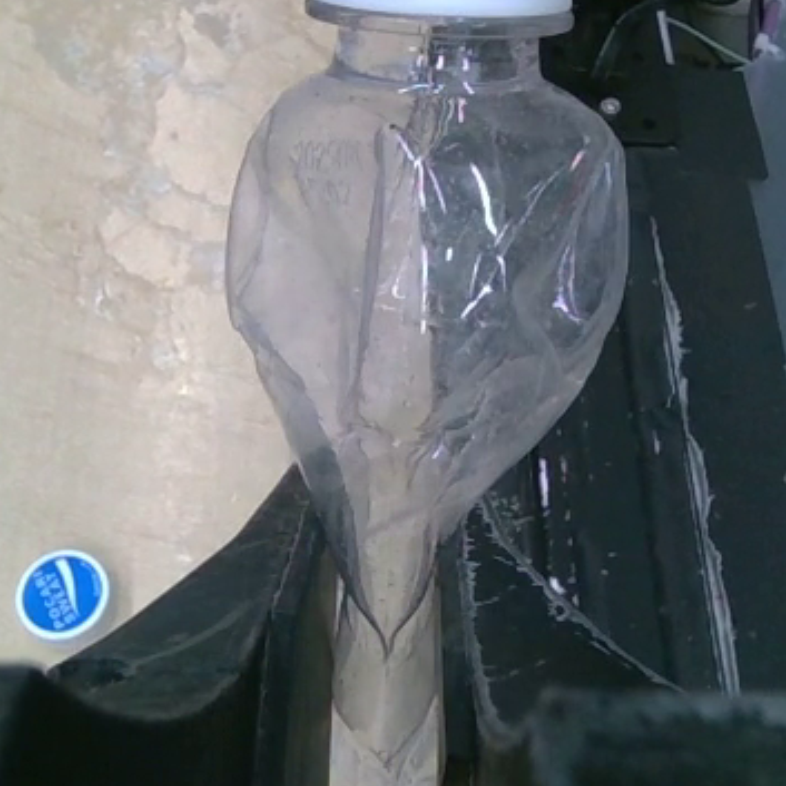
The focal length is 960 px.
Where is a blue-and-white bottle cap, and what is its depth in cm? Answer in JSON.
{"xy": [65, 580], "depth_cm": 31.2}
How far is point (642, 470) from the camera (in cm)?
37.8
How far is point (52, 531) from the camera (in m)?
0.332
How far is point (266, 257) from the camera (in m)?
0.115
